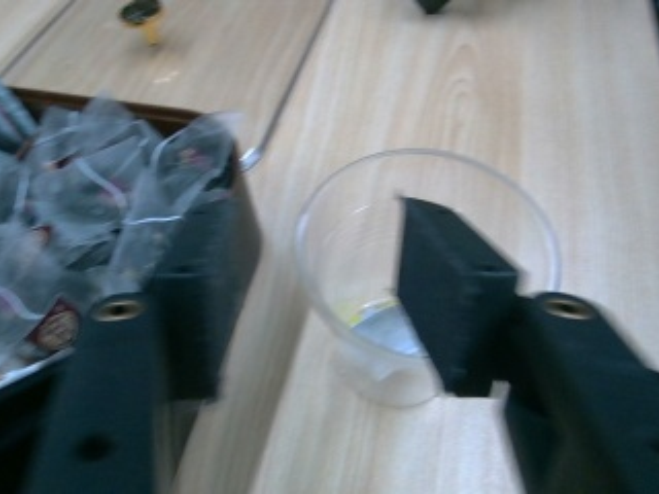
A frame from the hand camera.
1. Give a pixel on a sachet, and its distance along the optical axis in cm. Not visible? Then just say "missing".
[382, 328], 21.2 cm
2. Which has the larger depth value, point [192, 451] or point [561, 136]?
point [561, 136]
